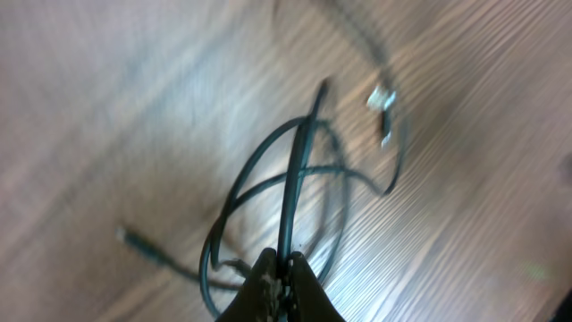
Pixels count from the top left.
does the camera sit more than 130 millimetres from pixel 119,220
Reply YES or NO. Answer: YES
I want the depth gap: how far behind pixel 227,231 is pixel 556,112? In mm, please. Leave out the unit. Answer: 108
Measure how far pixel 39,25 and pixel 119,220 are from each other. In mm, please. Leave out the unit. Answer: 138
Using depth, how far is pixel 256,63 from pixel 144,246? In mm, please. Leave out the unit. Answer: 162
Is pixel 144,246 out past 100 millimetres from the camera? Reply YES or NO. Answer: YES
For this image, determine the depth of pixel 39,25. In mm, please. Leave out the unit. Answer: 188
Please estimate how far pixel 556,112 lies from pixel 221,226. In mm, please. Leave out the unit. Answer: 397
